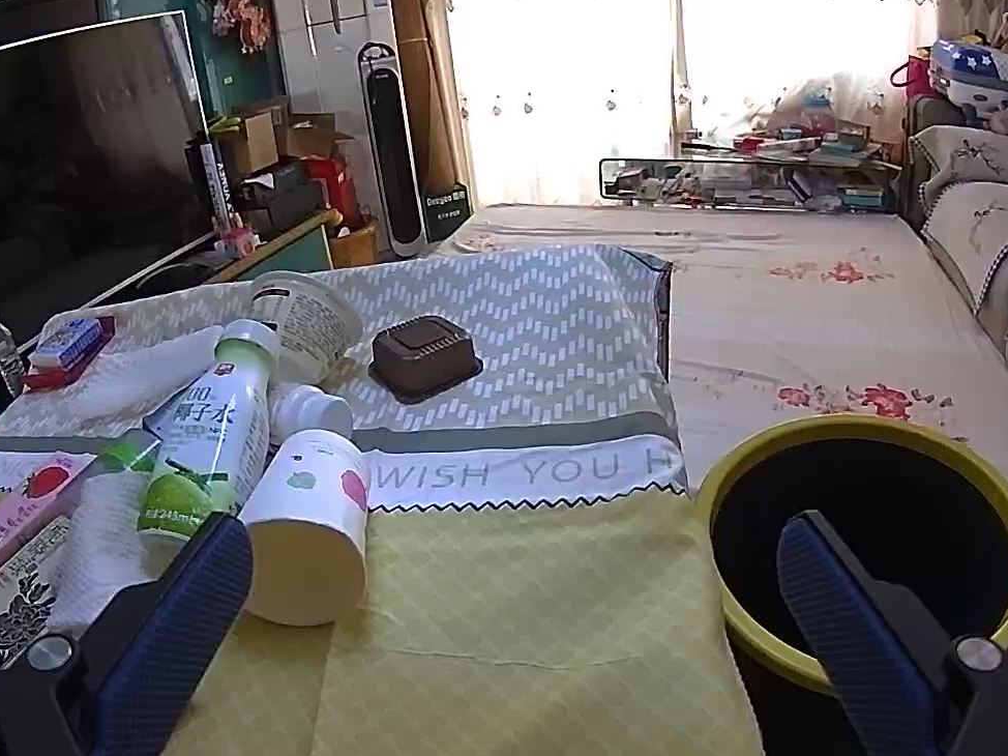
What's the grasp width for the dark brown box @ (422, 359), in cm? Tell me briefly.
roughly 7.5 cm
What's the distance from my viewpoint to the dark brown box @ (422, 359), in cm? Tell me briefly.
It's about 42.8 cm away.
Please give distance of the dark brown box @ (422, 359) from the low bed @ (810, 308). In cm, please. Tell me briefly.
Roughly 144.4 cm in a straight line.
Is the low bed @ (810, 308) nearer the camera than the paper cup @ (308, 535), or is it the reverse? Tell me briefly.
The nearer one is the paper cup.
